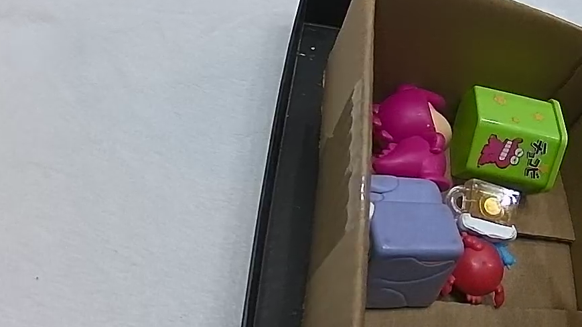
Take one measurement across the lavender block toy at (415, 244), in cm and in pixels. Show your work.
Physical size: about 5.9 cm
Endpoints: (413, 307), (418, 179)
Size in the image = sqrt((418 - 413)^2 + (307 - 179)^2) = 128 px
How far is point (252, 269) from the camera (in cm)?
21.9
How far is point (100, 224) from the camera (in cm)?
23.6
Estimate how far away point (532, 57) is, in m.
0.240
